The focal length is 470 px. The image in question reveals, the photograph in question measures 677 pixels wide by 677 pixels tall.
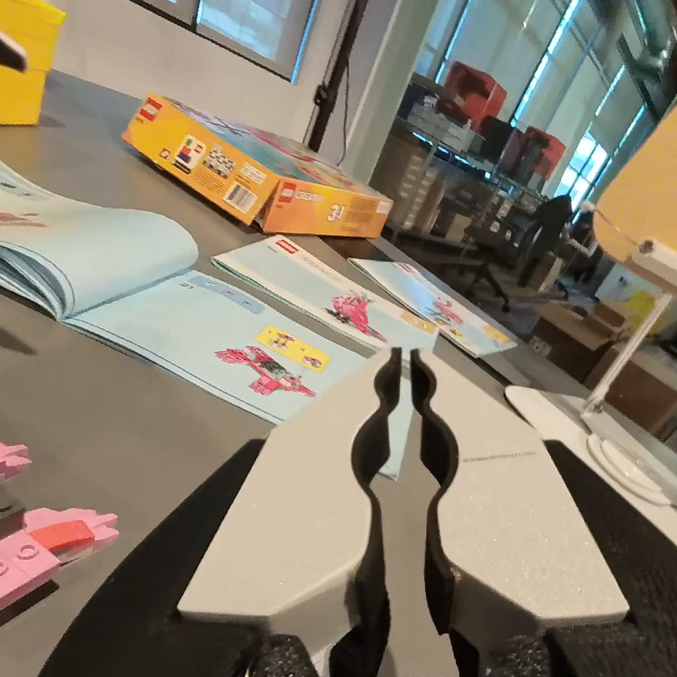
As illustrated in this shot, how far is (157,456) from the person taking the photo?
213mm

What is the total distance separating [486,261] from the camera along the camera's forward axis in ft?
12.670

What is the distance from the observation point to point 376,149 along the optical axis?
12.300ft

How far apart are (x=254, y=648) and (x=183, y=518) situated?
2.9 centimetres

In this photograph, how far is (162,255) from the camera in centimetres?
34.3

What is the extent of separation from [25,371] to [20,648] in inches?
5.07

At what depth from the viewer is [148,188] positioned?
0.508 m

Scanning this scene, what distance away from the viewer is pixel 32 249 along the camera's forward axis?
27.1cm

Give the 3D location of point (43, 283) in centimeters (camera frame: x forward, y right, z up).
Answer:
(27.1, -14.6, 2.4)

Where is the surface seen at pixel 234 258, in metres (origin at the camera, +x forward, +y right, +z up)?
(0.432, -0.083, 0.064)

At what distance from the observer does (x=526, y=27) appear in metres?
4.589

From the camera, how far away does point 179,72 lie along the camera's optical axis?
3076mm

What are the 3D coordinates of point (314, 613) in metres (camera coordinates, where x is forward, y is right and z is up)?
(0.064, -0.003, -0.039)

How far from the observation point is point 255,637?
0.060 metres
